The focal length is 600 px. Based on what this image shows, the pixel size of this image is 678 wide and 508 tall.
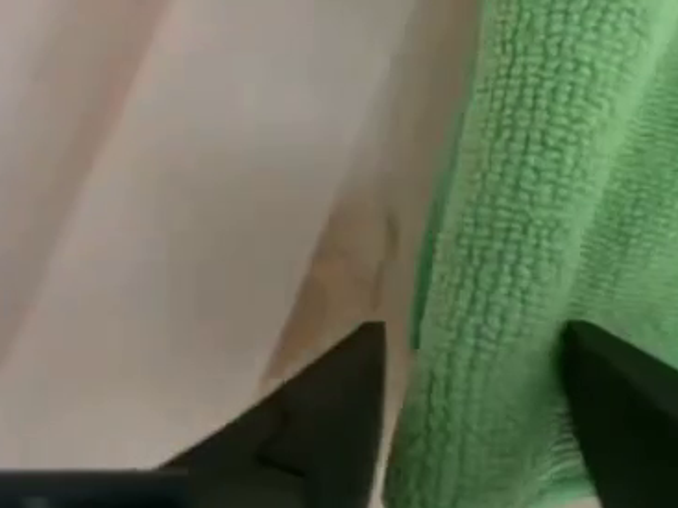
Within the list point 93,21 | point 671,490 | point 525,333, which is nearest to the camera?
point 671,490

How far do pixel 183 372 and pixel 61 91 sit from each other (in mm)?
56

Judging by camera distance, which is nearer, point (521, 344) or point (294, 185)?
point (521, 344)

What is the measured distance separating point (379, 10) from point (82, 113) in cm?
5.9

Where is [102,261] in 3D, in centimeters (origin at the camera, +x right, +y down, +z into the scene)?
(-4.3, 0.1, 11.7)

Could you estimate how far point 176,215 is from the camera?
118 mm

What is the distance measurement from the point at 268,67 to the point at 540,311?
69 mm

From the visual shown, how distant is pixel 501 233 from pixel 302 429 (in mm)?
43

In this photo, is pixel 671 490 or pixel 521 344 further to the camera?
pixel 521 344

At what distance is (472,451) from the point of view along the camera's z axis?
0.301ft

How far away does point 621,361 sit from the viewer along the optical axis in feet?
0.270

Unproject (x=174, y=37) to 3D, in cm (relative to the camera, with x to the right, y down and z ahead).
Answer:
(-3.0, -4.0, 11.6)

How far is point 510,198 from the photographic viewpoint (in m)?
0.090

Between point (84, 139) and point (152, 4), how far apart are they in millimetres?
28

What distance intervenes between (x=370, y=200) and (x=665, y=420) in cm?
7.1

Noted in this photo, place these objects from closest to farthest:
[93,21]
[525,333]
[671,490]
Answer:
[671,490] → [525,333] → [93,21]

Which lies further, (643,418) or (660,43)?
(660,43)

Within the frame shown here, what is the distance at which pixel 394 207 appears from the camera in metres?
0.123

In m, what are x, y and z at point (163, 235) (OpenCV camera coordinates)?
(-0.032, -0.004, 0.118)

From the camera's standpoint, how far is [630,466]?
7.6cm

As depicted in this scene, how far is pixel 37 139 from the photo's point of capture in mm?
114

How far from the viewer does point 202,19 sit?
116 millimetres

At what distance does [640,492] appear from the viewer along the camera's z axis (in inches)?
2.90
